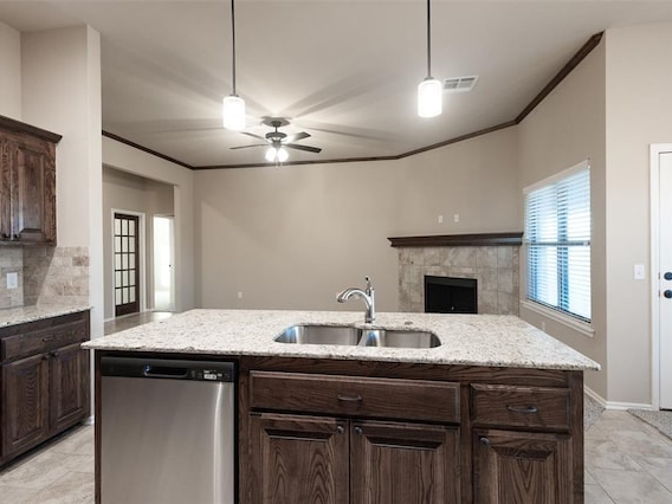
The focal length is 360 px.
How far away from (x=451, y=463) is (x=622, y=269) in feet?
8.05

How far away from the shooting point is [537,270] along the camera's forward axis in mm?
4335

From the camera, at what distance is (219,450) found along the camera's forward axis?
153 centimetres

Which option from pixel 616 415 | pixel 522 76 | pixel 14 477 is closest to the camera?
pixel 14 477

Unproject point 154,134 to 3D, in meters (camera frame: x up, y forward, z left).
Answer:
(1.67, 5.10, 2.58)

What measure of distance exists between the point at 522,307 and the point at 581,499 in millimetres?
3604

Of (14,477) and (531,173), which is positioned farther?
(531,173)

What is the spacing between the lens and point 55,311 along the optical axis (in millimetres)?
2469

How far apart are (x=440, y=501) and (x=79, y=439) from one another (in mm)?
2493

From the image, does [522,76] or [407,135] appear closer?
[522,76]

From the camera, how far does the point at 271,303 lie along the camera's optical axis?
22.4 feet

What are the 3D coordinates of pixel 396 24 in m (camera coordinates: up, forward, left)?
(1.74, 2.79, -0.46)

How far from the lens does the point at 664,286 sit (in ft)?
9.37

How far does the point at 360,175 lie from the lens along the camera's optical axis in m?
6.56

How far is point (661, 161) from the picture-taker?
285cm

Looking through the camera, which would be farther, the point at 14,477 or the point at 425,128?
the point at 425,128

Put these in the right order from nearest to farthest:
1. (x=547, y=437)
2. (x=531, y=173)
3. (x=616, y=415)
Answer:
(x=547, y=437)
(x=616, y=415)
(x=531, y=173)

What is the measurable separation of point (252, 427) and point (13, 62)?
11.0ft

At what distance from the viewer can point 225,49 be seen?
305 cm

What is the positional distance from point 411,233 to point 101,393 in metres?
5.15

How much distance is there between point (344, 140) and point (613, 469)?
4.72 m

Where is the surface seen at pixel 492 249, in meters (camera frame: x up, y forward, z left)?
(0.04, 4.92, -2.10)

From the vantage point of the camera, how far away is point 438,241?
5431mm
